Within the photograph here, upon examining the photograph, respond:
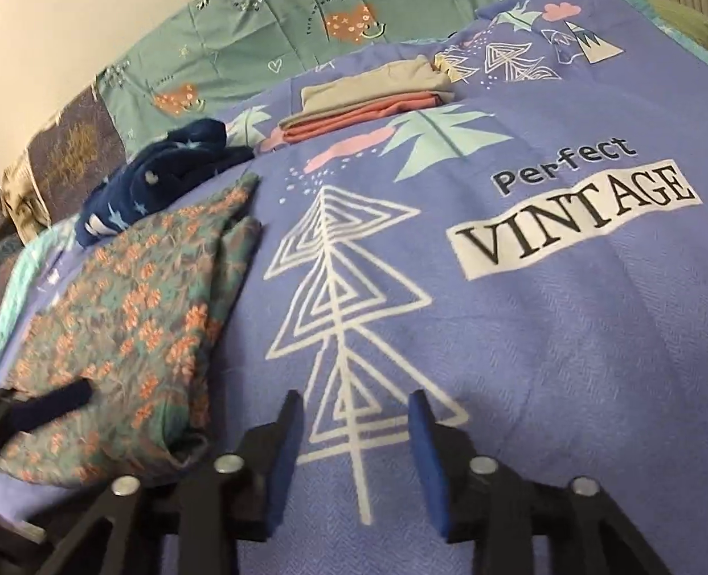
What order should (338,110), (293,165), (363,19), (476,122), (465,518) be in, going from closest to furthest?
1. (465,518)
2. (476,122)
3. (293,165)
4. (338,110)
5. (363,19)

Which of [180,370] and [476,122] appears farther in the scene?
[476,122]

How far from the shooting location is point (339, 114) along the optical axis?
1.255ft

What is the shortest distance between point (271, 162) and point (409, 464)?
32.4 cm

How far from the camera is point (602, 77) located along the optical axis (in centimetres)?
33.0

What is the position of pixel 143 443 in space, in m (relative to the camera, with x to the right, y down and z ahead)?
(-0.107, 0.077, 0.139)

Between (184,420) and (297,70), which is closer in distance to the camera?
(184,420)

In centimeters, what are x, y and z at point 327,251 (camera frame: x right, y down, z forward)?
(-1.6, -2.2, 20.7)

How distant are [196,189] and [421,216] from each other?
322 millimetres

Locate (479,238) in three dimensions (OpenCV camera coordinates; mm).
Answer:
(63, -25, 168)

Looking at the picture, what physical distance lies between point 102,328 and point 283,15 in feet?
3.28

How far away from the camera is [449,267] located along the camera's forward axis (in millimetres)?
167

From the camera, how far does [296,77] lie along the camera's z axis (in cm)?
65.8

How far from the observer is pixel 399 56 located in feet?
1.92

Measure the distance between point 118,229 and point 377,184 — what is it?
0.47 metres

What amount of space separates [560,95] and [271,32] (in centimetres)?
93.5

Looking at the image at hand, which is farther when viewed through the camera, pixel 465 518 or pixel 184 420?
pixel 184 420

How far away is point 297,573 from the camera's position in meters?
0.10

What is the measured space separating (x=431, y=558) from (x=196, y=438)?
0.13m

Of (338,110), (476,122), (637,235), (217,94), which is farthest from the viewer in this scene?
(217,94)

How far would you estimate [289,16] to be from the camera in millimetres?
791

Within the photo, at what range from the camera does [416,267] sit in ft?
0.57

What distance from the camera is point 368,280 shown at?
0.18 meters
